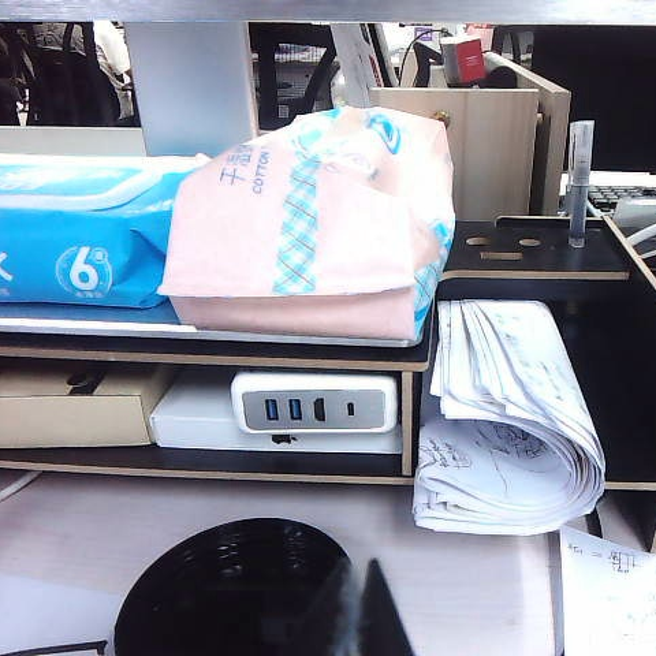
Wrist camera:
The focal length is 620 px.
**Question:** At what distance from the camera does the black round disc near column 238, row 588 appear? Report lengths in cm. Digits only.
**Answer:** 30.0

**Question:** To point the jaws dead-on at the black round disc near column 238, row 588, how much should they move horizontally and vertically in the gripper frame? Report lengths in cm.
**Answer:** 8.2 to the left; 18.2 down

